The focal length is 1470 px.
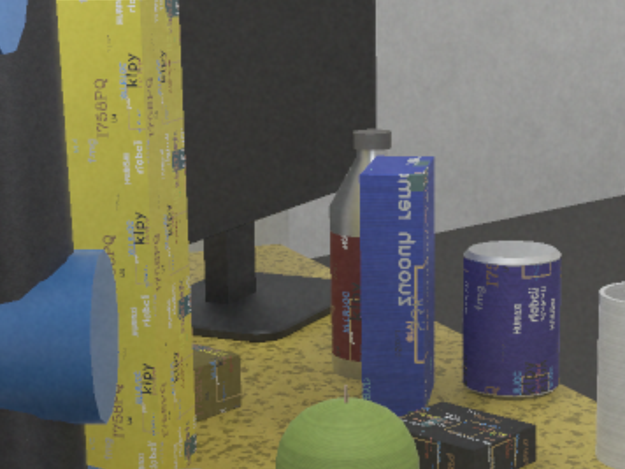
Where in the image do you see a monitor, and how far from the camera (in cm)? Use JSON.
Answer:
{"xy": [243, 51], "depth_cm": 136.2}

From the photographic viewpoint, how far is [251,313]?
1.35 meters

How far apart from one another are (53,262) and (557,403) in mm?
465

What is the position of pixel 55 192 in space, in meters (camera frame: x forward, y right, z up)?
(0.778, -0.136, 0.022)

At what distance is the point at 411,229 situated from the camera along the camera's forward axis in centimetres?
104.2

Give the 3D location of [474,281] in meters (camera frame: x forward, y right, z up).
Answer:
(1.103, 0.122, -0.036)

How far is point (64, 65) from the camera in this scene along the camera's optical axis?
35.54 inches

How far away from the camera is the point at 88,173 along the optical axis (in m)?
0.91

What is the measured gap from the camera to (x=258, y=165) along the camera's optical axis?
140.4 cm

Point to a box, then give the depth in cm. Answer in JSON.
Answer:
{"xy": [469, 443], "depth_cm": 93.3}

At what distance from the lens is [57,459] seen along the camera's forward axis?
2.626 feet

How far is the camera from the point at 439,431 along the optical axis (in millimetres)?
959

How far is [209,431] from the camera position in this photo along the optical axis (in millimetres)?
1051

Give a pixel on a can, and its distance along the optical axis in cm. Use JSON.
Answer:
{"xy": [511, 320], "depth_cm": 109.2}
